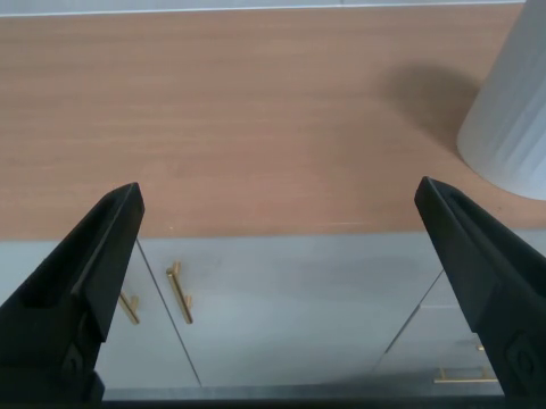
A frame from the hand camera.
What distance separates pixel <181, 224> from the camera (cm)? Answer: 39.6 centimetres
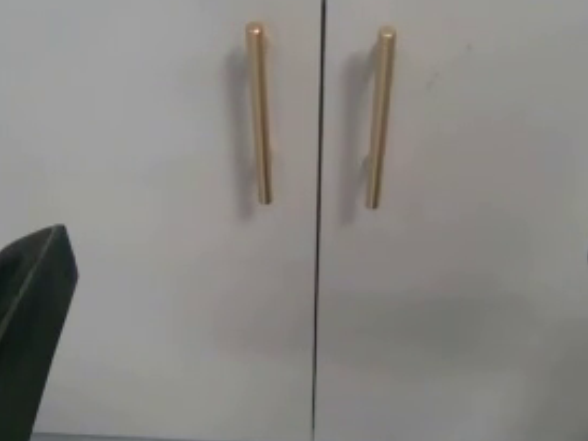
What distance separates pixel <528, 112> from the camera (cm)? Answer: 50.9 centimetres
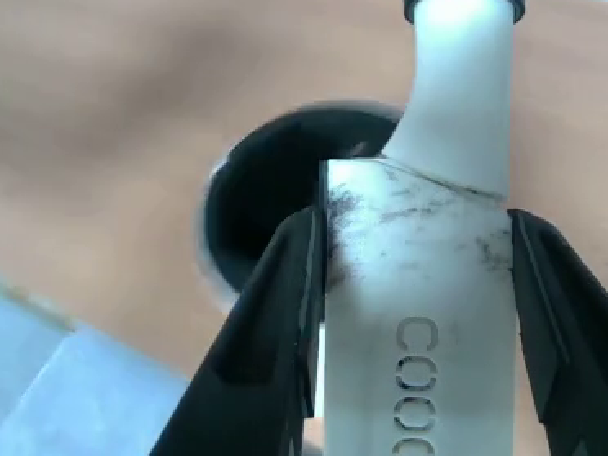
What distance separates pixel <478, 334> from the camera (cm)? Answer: 11.5 centimetres
